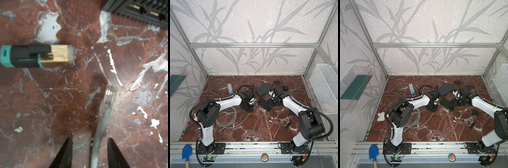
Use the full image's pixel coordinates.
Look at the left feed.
the spot at pixel (128, 57) z-depth ... 8.5cm.
the gold plug at (60, 55) depth ... 7.0cm.
more remote of the spot at pixel (56, 2) and the spot at pixel (95, 114) ... The spot at pixel (95, 114).
measured distance the spot at pixel (29, 46) to the gold plug at (60, 55) ... 1.9cm.
which nearer the spot at pixel (29, 46) or the spot at pixel (34, 142) ... The spot at pixel (29, 46).
